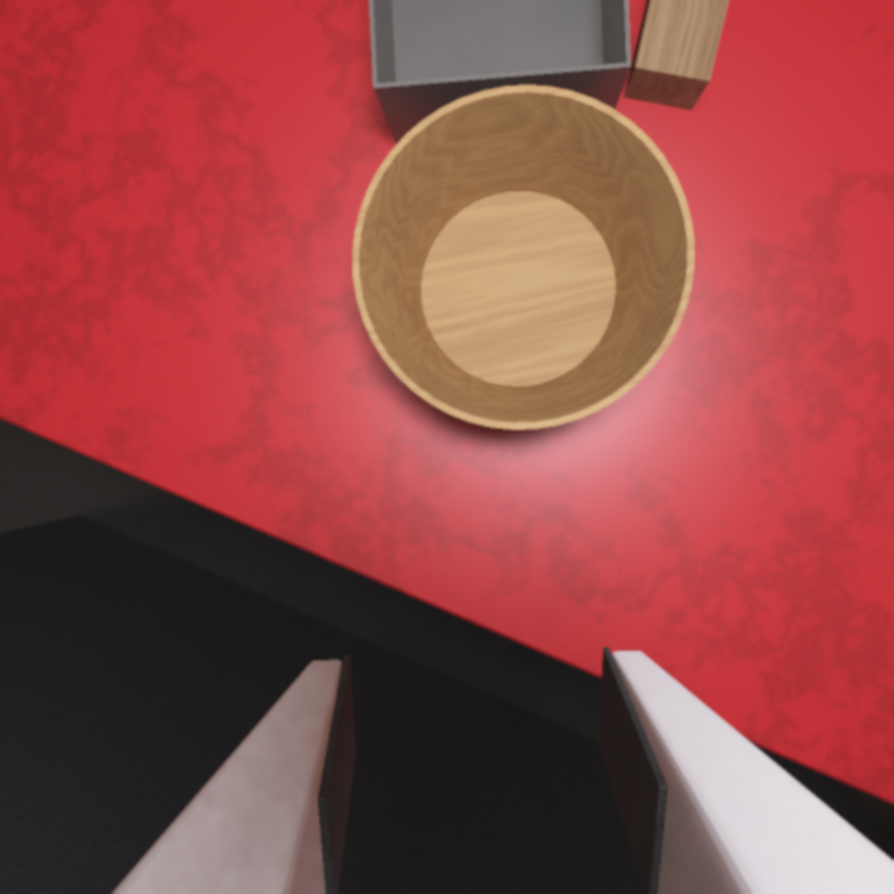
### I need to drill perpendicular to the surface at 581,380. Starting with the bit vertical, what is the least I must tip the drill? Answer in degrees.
76

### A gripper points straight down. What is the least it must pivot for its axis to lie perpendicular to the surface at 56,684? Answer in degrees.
90

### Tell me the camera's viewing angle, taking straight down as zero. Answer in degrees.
5

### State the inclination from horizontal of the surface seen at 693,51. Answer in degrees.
0

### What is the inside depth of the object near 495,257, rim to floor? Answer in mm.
80

